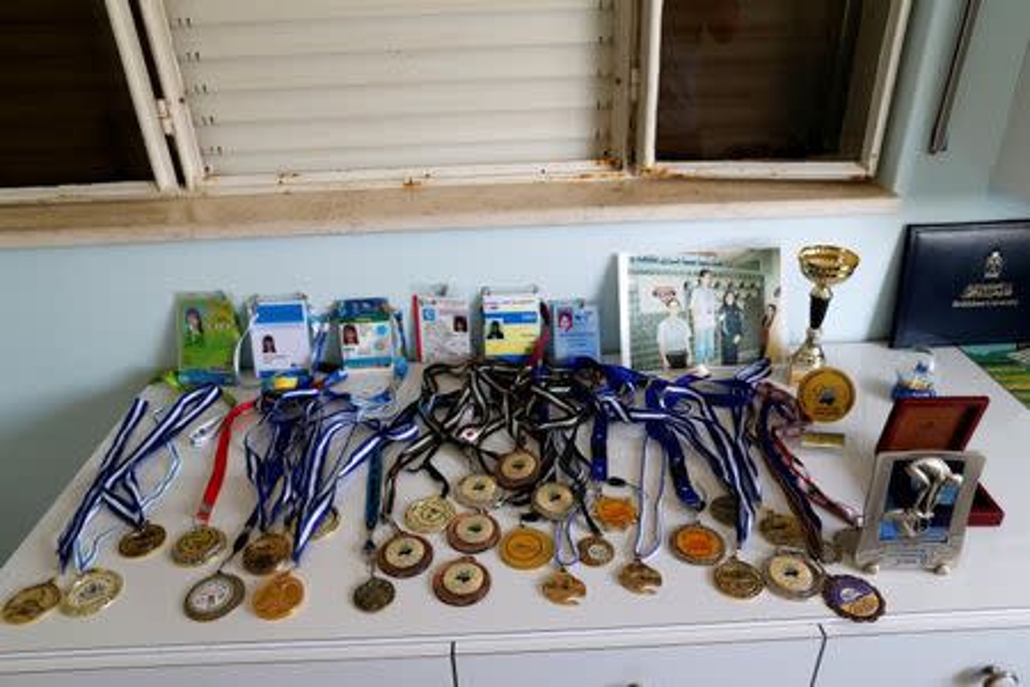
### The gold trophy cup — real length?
Roughly 0.19m.

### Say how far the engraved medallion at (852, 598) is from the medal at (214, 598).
Roughly 0.68m.

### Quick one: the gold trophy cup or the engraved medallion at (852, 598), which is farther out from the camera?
The gold trophy cup.

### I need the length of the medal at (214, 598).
Roughly 0.07m.

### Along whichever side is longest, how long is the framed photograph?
Roughly 0.23m.

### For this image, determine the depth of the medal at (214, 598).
Roughly 1.09m.

